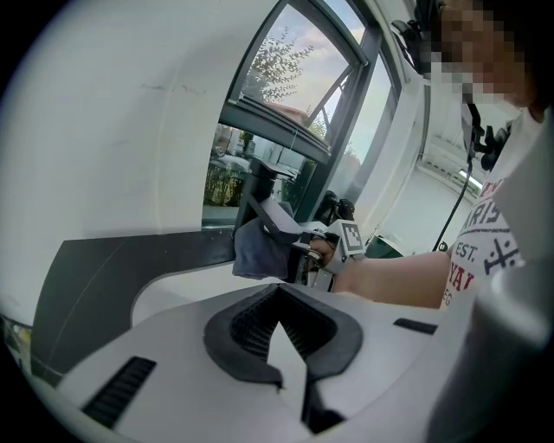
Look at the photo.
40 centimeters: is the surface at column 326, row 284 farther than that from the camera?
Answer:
No
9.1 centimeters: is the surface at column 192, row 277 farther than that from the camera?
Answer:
Yes
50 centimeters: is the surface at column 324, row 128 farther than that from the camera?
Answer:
Yes
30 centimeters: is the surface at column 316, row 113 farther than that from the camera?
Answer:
Yes
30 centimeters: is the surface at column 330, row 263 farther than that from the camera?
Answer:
No
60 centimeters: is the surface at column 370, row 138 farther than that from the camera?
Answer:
Yes
